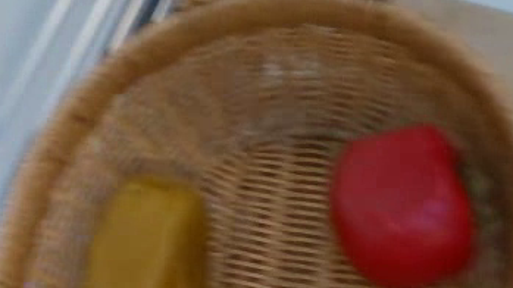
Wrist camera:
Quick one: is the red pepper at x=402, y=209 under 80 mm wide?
Yes.

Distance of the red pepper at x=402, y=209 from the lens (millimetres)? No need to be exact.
Approximately 388 mm.

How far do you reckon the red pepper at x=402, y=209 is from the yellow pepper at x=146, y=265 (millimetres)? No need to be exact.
Approximately 130 mm.

